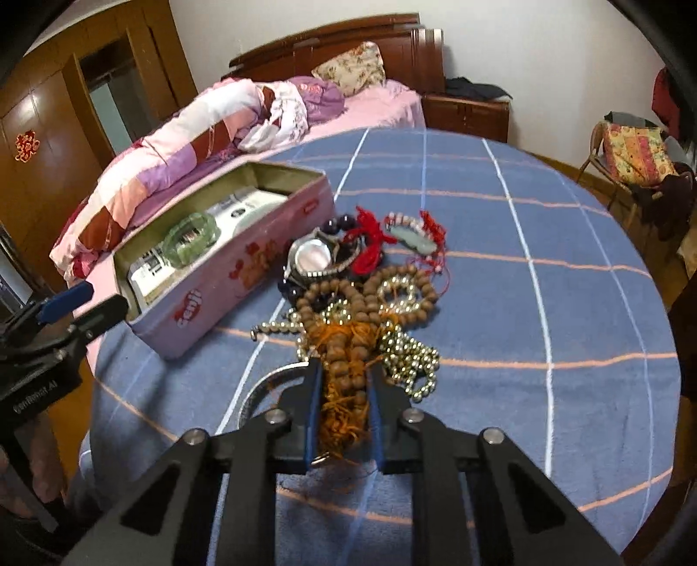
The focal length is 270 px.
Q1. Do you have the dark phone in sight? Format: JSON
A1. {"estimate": false}

Q2. Camera-to-watch at column 314, row 257 range? [m] Format: JSON
A2. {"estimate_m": 0.185}

Q3. Estimate how far from the lens the open pink tin at column 227, row 296 is. [m] Format: JSON
A3. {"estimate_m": 0.182}

Q4. At what distance from the camera does pixel column 545, row 165 appear? [m] Format: JSON
A4. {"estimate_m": 0.244}

Q5. From the camera's point of view, is pixel column 136, row 147 more than 0.3 m away? Format: JSON
A5. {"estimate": true}

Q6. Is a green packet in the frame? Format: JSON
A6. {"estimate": false}

Q7. At which pixel can you see the orange tassel, and how far away, in m? Format: JSON
A7. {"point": [354, 366], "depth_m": 0.113}

